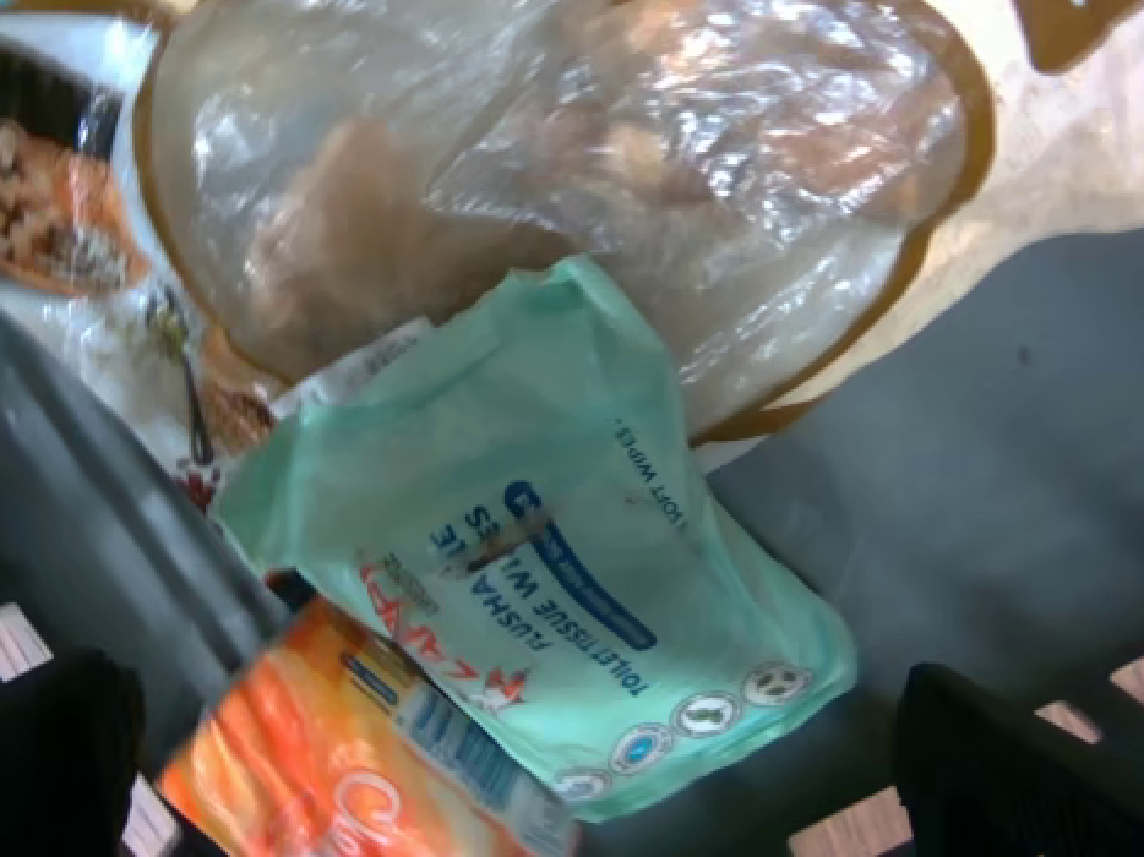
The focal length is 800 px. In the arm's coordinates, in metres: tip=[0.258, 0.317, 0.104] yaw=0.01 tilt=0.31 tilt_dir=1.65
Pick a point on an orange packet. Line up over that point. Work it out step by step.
Orange packet: at (339, 762)
Where the gripper would land: (505, 608)
Error right in the picture ≈ -0.031 m
Error up in the picture ≈ -0.038 m
Picture right, in the arm's axes = (cos(yaw), sin(yaw)) = (cos(0.01), sin(0.01)) = (1.000, 0.010)
Picture up, in the arm's axes = (-sin(yaw), cos(yaw)) = (-0.010, 1.000)
Move = error right * picture right + error up * picture up = -0.031 * (1.000, 0.010) + (-0.038) * (-0.010, 1.000) = (-0.031, -0.038) m
New position = tip + move = (0.258, 0.317) + (-0.031, -0.038) = (0.227, 0.279) m
Length of the move = sqrt((-0.031)^2 + (-0.038)^2) = 0.049 m
Lined up to begin with (within 0.02 m)? 0.049 >= 0.02, so no
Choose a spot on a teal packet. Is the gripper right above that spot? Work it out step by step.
Teal packet: at (486, 503)
Where the gripper would land: (505, 608)
Error right in the picture ≈ -0.003 m
Error up in the picture ≈ 0.017 m
Picture right, in the arm's axes = (cos(yaw), sin(yaw)) = (cos(0.01), sin(0.01)) = (1.000, 0.010)
Picture up, in the arm's axes = (-sin(yaw), cos(yaw)) = (-0.010, 1.000)
Move = error right * picture right + error up * picture up = -0.003 * (1.000, 0.010) + 0.017 * (-0.010, 1.000) = (-0.003, 0.017) m
New position = tip + move = (0.258, 0.317) + (-0.003, 0.017) = (0.255, 0.334) m
Length of the move = sqrt((-0.003)^2 + 0.017^2) = 0.017 m
Lined up (within 0.02 m)? 0.017 < 0.02, so yes
